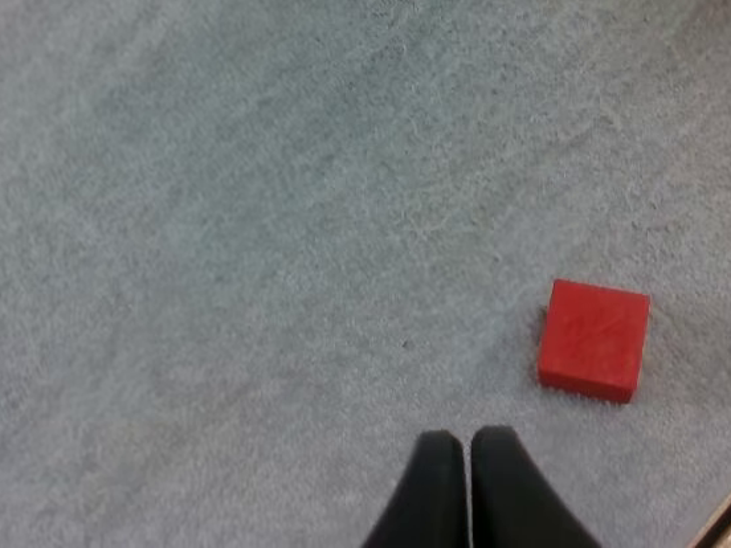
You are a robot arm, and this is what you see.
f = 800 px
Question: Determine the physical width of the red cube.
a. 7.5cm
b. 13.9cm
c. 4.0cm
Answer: c. 4.0cm

